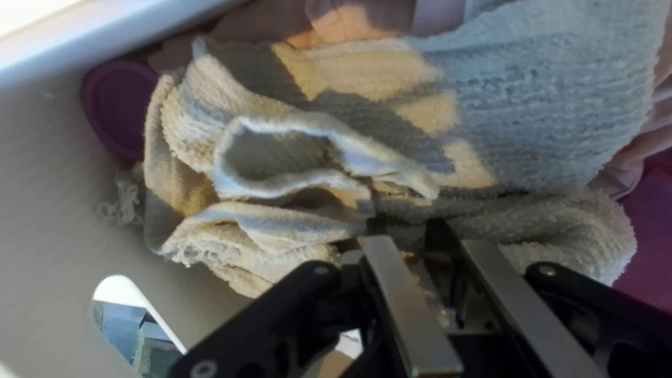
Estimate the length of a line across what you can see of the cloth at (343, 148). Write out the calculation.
Real span: about 19.0 cm
Edges: (146, 155), (629, 139)
Span in the image = sqrt((629 - 146)^2 + (155 - 139)^2) = 483 px
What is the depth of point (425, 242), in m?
0.165
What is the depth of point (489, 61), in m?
0.114
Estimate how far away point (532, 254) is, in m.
0.134
